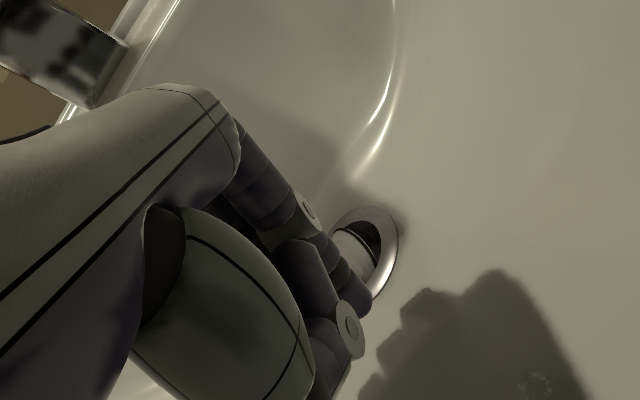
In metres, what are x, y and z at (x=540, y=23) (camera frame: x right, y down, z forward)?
(0.092, -0.074, 0.206)

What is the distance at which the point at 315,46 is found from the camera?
0.904 ft

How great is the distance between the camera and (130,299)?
7.0cm

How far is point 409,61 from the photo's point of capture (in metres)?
0.27

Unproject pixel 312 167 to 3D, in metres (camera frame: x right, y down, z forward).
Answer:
(-0.004, -0.019, 0.293)

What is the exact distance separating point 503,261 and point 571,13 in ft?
0.33

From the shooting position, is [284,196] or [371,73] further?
[371,73]

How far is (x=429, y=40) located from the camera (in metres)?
0.26

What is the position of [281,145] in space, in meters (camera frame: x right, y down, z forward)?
(-0.023, -0.032, 0.289)

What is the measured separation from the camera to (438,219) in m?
0.23

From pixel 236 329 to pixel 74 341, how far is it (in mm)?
29

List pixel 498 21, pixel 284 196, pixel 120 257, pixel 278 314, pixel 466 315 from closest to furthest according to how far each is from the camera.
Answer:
1. pixel 120 257
2. pixel 278 314
3. pixel 284 196
4. pixel 466 315
5. pixel 498 21

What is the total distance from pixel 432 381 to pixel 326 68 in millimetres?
175

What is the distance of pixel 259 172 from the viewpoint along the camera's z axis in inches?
5.41

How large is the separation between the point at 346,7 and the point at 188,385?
23.5 centimetres

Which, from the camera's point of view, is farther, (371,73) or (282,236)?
(371,73)

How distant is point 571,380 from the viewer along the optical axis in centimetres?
14.7

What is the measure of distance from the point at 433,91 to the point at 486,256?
100 mm

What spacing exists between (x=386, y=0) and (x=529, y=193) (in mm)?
142

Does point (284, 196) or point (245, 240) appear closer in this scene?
point (245, 240)

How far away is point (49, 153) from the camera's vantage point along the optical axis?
0.240 ft

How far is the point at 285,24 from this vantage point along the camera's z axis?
0.881 ft

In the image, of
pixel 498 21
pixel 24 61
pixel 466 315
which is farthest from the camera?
pixel 24 61
